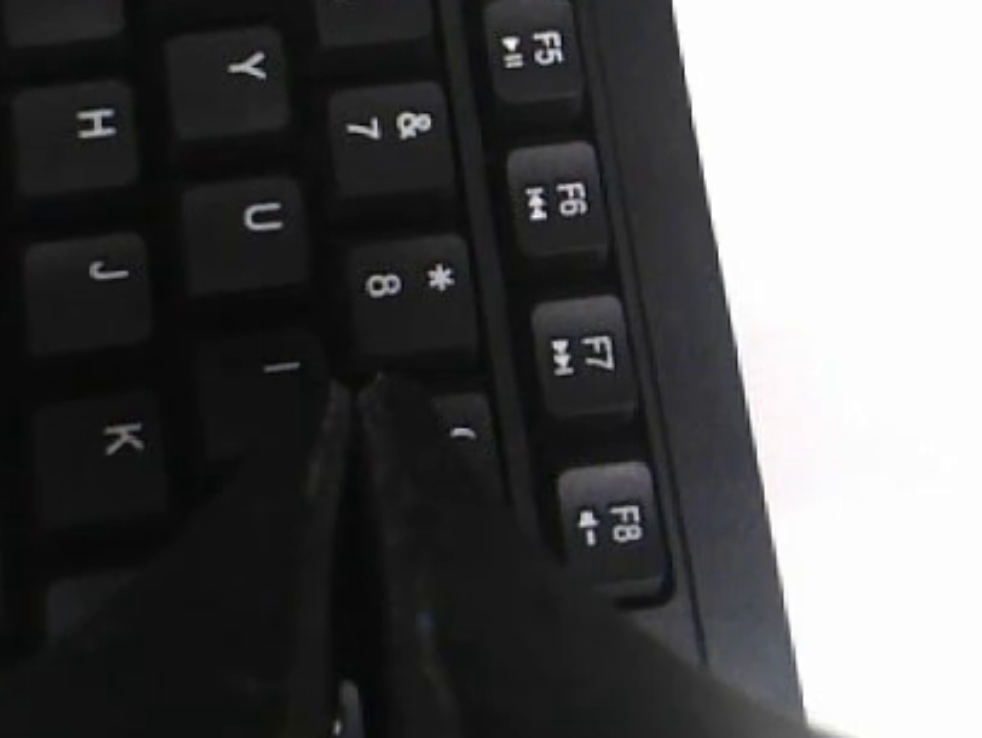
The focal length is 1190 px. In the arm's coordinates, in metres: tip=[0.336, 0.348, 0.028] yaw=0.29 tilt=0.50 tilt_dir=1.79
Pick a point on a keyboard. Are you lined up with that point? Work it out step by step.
Keyboard: at (85, 119)
Going straight down, the gripper lands at: (341, 507)
Offset right in the picture ~ -0.031 m
Offset up in the picture ~ 0.045 m
Picture right, in the arm's axes = (cos(yaw), sin(yaw)) = (cos(0.29), sin(0.29)) = (0.958, 0.286)
Picture up, in the arm's axes = (-sin(yaw), cos(yaw)) = (-0.286, 0.958)
Move = offset right * picture right + offset up * picture up = -0.031 * (0.958, 0.286) + 0.045 * (-0.286, 0.958) = (-0.043, 0.034) m
New position = tip + move = (0.336, 0.348) + (-0.043, 0.034) = (0.293, 0.382) m
Length of the move = sqrt((-0.043)**2 + 0.034**2) = 0.055 m
Lined up (within 0.02 m)? 0.055 >= 0.02, so no
